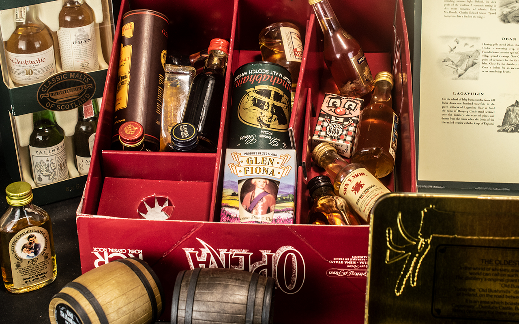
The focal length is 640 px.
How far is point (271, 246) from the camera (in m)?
0.495
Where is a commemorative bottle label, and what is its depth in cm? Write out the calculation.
Position in the image: (31, 257)
Endpoints: (28, 285), (33, 227)
Size in pixels = sqrt((33 - 28)^2 + (285 - 227)^2) = 58 px
Actual size: about 5.1 cm
Depth = focal length * actual size / size in pixels = 640 * 5.1 / 58 = 56.3 cm
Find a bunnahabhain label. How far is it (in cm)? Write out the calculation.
Position in the image: (260, 107)
Endpoints: (256, 149), (264, 61)
Size in pixels = sqrt((264 - 256)^2 + (149 - 61)^2) = 88 px
Actual size: about 8.0 cm
Depth = focal length * actual size / size in pixels = 640 * 8.0 / 88 = 58.2 cm
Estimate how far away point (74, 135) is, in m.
0.662
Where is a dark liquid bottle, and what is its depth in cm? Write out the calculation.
Position in the image: (208, 95)
Endpoints: (201, 144), (217, 38)
Size in pixels = sqrt((217 - 201)^2 + (144 - 38)^2) = 107 px
Actual size: about 10.3 cm
Depth = focal length * actual size / size in pixels = 640 * 10.3 / 107 = 61.6 cm
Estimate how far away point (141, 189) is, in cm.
55.5
